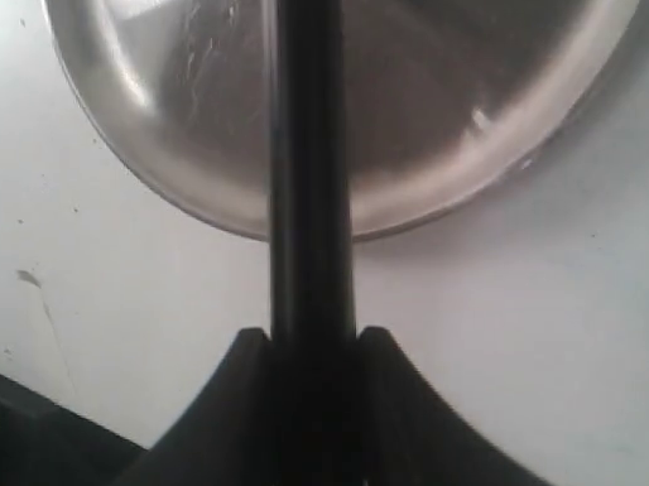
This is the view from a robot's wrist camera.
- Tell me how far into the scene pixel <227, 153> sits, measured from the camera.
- The range from the camera to pixel <227, 153> is 265 mm.
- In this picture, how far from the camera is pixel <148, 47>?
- The range from the camera to pixel <148, 47> is 282 mm.
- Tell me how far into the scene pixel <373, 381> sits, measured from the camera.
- Seen from the camera, pixel <373, 381> lies at a depth of 95 mm.
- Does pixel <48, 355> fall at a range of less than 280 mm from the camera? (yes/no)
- No
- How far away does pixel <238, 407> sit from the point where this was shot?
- The camera sees pixel <238, 407> at a depth of 90 mm.
